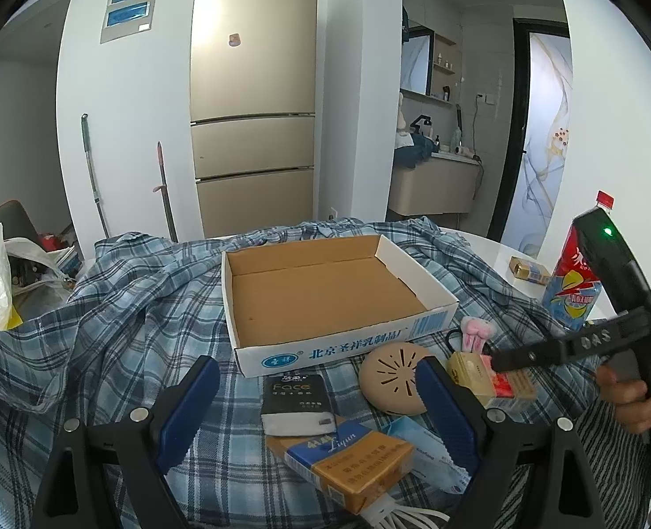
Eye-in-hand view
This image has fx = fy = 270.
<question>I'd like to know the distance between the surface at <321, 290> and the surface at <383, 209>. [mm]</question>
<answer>Around 1299 mm, point to point.</answer>
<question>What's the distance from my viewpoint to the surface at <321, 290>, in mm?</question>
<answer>I'd say 350 mm.</answer>
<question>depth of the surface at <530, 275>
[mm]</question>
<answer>Somewhere near 405 mm.</answer>
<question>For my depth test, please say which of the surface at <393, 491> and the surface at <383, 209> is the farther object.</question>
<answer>The surface at <383, 209>.</answer>
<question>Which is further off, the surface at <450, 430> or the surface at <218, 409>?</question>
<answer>Farther: the surface at <218, 409></answer>
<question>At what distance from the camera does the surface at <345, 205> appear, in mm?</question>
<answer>Estimated at 1528 mm.</answer>
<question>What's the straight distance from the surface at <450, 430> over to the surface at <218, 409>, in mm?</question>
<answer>That's roughly 192 mm.</answer>
